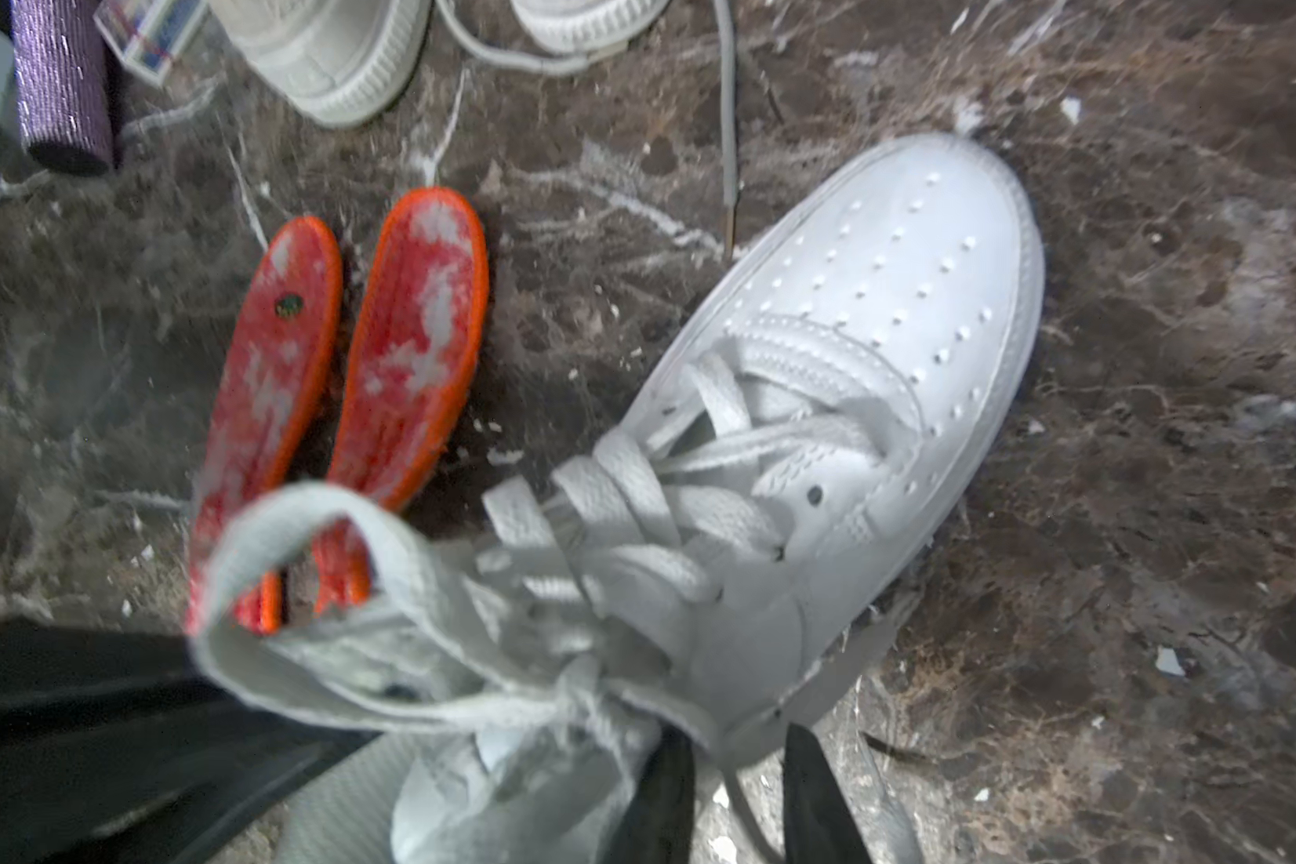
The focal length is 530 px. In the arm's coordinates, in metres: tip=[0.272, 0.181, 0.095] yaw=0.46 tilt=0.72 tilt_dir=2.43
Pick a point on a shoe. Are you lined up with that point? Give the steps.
Shoe: pixel (665, 597)
Spot straight below the gripper: (730, 757)
Error right in the picture ≈ -0.007 m
Error up in the picture ≈ 0.027 m
Picture right, in the arm's axes = (cos(yaw), sin(yaw)) = (cos(0.46), sin(0.46)) = (0.896, 0.444)
Picture up, in the arm's axes = (-sin(yaw), cos(yaw)) = (-0.444, 0.896)
Move = error right * picture right + error up * picture up = -0.007 * (0.896, 0.444) + 0.027 * (-0.444, 0.896) = (-0.018, 0.021) m
Target = tip + move = (0.272, 0.181) + (-0.018, 0.021) = (0.254, 0.202) m
Distance to move = sqrt((-0.018)^2 + 0.021^2) = 0.028 m
Lined up (within 0.02 m)? 0.028 >= 0.02, so no
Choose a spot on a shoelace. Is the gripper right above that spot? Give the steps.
Shoelace: pixel (565, 65)
Spot straight below the gripper: (730, 757)
Error right in the picture ≈ -0.100 m
Error up in the picture ≈ 0.231 m
Picture right, in the arm's axes = (cos(yaw), sin(yaw)) = (cos(0.46), sin(0.46)) = (0.896, 0.444)
Picture up, in the arm's axes = (-sin(yaw), cos(yaw)) = (-0.444, 0.896)
Move = error right * picture right + error up * picture up = -0.100 * (0.896, 0.444) + 0.231 * (-0.444, 0.896) = (-0.192, 0.163) m
Target = tip + move = (0.272, 0.181) + (-0.192, 0.163) = (0.080, 0.344) m
Distance to move = sqrt((-0.192)^2 + 0.163^2) = 0.252 m
Lined up (within 0.02 m)? 0.252 >= 0.02, so no
